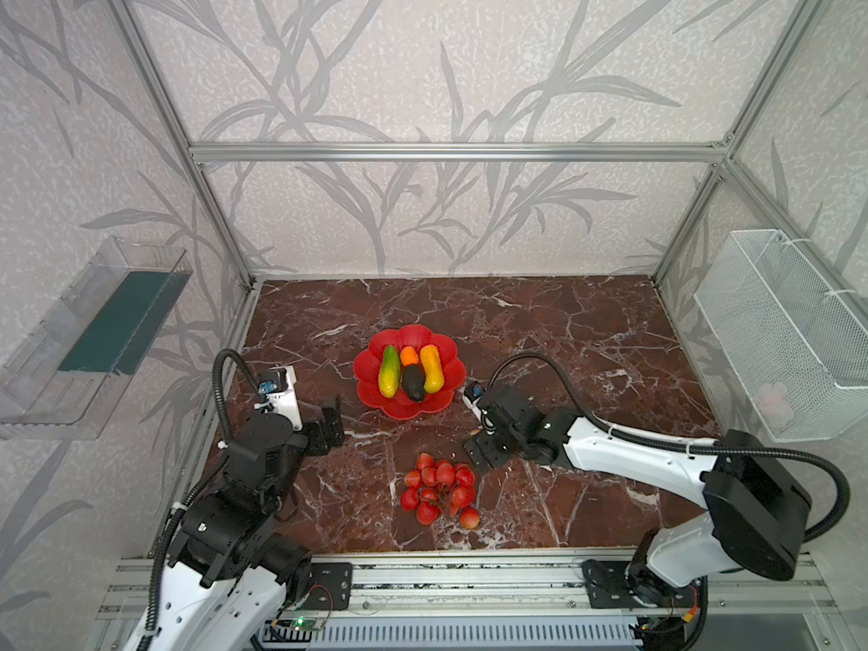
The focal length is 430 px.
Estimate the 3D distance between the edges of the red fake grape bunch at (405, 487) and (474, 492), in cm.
14.4
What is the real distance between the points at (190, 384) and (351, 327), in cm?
39.4
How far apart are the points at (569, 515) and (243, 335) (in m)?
0.883
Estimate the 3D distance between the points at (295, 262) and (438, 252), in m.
0.412
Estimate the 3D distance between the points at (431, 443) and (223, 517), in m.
0.507
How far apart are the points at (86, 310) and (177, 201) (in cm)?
35.2
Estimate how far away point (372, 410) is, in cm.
97.2
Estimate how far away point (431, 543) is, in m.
0.805
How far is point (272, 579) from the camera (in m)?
0.630
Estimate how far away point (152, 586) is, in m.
0.444
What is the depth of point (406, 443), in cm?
93.2
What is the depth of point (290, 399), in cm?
61.0
